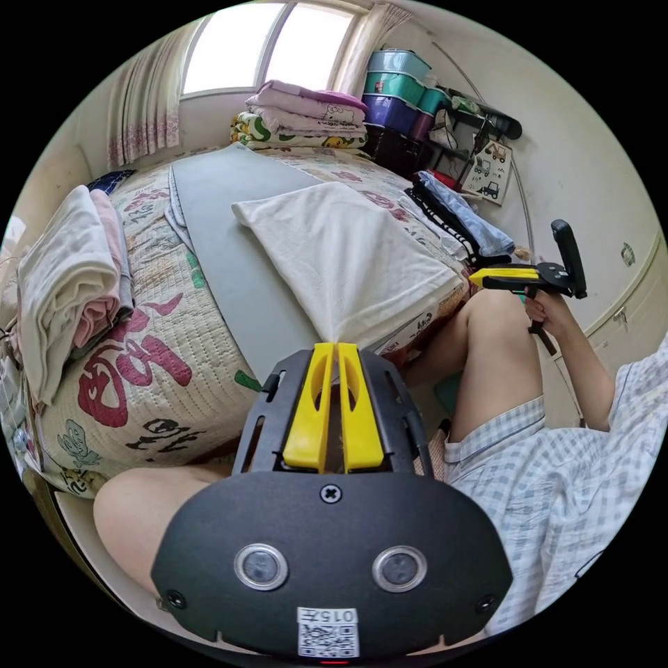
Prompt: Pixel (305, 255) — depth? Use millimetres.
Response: approximately 274 millimetres

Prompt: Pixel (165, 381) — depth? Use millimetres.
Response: approximately 174 millimetres

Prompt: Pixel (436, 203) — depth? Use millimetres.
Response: approximately 543 millimetres

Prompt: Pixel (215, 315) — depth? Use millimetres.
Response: approximately 225 millimetres

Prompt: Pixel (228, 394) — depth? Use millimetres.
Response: approximately 214 millimetres

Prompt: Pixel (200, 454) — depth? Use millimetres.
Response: approximately 269 millimetres

